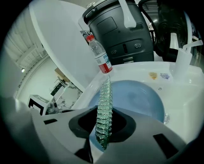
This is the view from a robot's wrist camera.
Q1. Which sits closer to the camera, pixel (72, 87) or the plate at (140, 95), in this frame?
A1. the plate at (140, 95)

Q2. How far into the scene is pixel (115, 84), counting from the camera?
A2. 8.6 inches

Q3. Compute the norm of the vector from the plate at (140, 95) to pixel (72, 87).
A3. 24.5 inches

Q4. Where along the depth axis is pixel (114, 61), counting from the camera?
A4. 19.4 inches

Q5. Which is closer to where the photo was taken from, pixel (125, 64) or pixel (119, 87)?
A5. pixel (119, 87)

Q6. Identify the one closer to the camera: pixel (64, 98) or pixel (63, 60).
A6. pixel (63, 60)

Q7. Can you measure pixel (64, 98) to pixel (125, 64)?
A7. 25.8 inches

